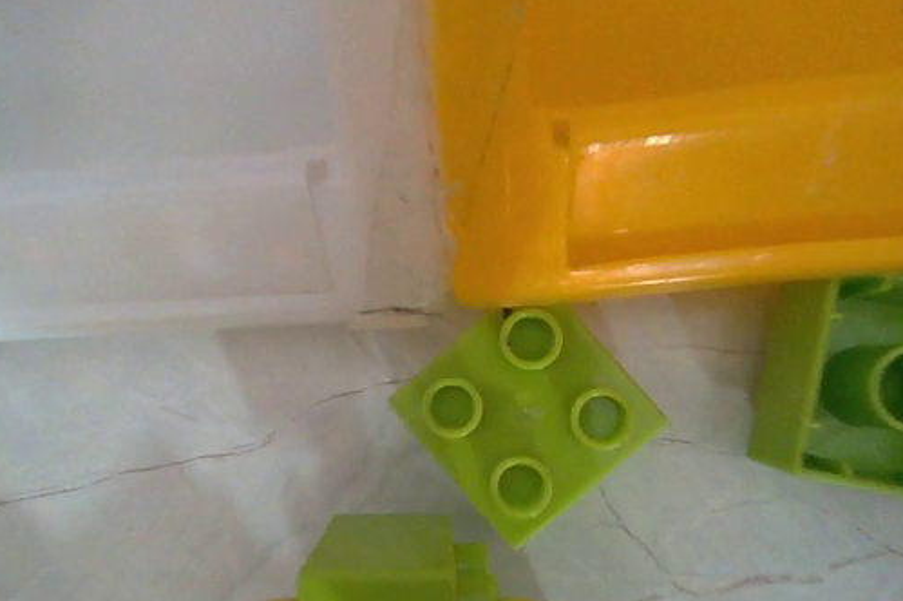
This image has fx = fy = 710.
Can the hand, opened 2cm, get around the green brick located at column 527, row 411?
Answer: no
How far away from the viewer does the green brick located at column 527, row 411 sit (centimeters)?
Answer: 11.1
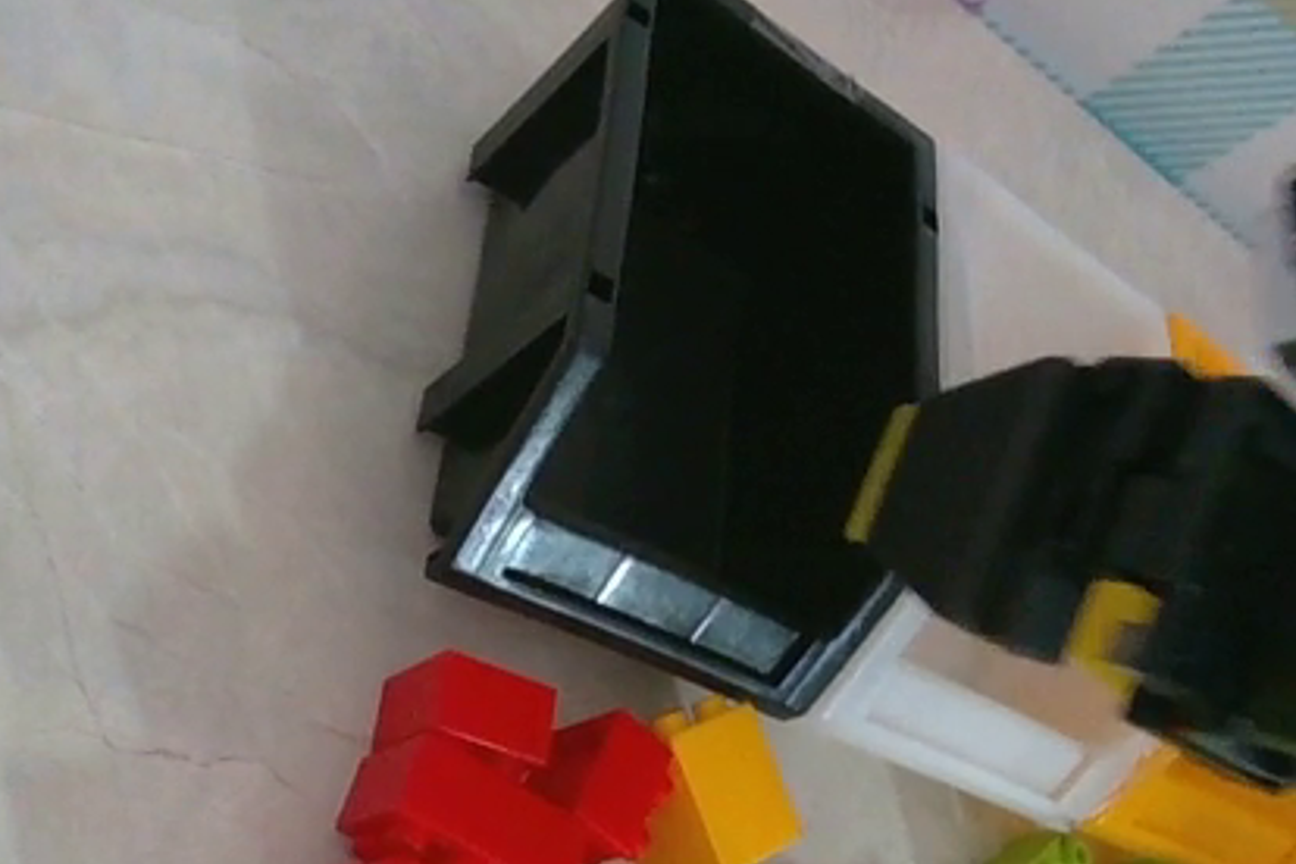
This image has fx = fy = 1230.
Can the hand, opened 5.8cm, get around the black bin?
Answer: no
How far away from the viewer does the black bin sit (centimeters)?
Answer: 41.2
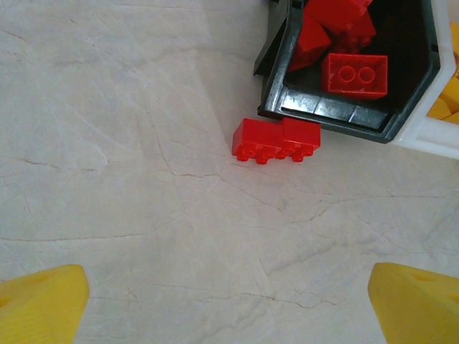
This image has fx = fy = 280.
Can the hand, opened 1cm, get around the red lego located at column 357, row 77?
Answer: no
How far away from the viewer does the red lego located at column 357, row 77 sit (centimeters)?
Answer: 22.4
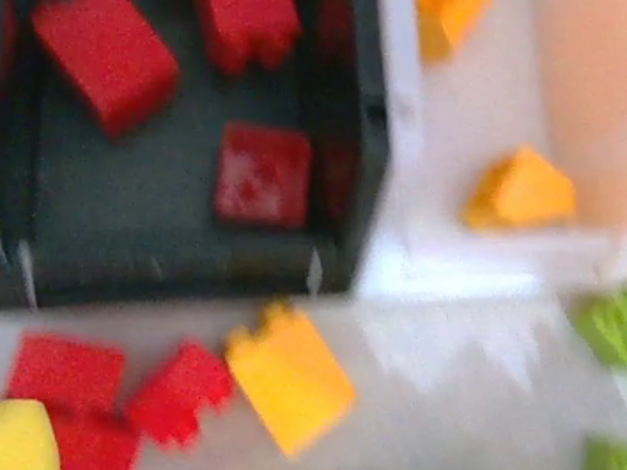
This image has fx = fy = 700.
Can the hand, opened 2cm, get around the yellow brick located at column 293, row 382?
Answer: no
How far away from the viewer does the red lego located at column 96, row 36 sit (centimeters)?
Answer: 23.8
